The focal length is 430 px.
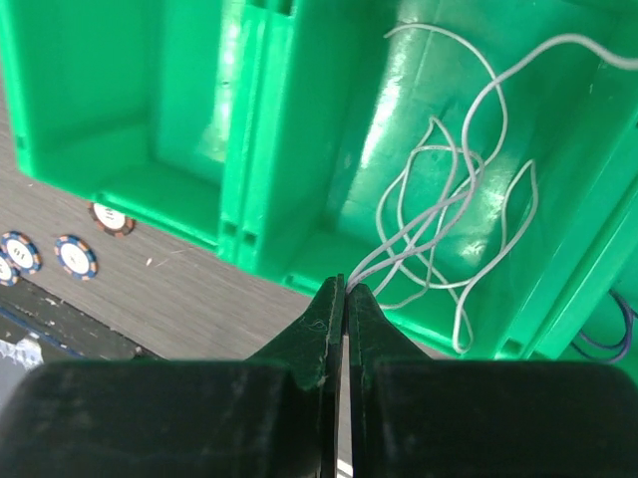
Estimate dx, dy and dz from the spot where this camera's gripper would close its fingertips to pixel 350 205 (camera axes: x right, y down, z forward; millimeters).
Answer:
(9, -36, 95)

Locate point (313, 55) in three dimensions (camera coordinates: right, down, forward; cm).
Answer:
(-0.2, -6.6, 15.5)

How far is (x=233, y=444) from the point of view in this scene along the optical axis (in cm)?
3.1

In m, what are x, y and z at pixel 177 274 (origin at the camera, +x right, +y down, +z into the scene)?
(-0.104, 0.026, 0.330)

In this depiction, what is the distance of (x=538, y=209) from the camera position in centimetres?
17.6

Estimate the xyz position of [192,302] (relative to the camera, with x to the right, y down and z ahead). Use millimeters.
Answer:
(-95, 48, 337)

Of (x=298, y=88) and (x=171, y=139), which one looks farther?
(x=171, y=139)

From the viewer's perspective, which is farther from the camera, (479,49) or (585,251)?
(479,49)

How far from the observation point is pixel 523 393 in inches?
1.25

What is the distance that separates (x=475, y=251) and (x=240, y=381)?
0.687ft

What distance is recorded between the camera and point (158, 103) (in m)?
0.265

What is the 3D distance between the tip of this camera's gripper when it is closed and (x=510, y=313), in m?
0.065

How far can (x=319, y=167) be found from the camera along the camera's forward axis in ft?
0.700

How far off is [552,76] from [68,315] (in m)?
0.425

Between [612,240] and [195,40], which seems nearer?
[612,240]

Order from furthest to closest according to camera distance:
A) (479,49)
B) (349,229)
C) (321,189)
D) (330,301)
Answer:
(349,229) > (321,189) > (479,49) > (330,301)

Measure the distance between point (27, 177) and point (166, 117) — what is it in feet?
0.510

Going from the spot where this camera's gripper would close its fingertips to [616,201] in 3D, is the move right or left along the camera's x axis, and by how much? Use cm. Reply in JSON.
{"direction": "right", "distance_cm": 8.0}

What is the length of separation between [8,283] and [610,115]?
48.3 cm

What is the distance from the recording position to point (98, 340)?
40.9cm

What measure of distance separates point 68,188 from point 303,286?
13.5cm

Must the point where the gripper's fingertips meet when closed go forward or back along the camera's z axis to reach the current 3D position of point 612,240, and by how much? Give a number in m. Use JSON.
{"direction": "back", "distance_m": 0.023}

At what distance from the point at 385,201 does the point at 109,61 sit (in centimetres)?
16.0

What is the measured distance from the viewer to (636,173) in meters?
0.116

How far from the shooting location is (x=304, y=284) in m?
0.225

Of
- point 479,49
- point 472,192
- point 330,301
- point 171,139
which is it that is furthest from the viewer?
point 171,139

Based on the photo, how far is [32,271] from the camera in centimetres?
39.6
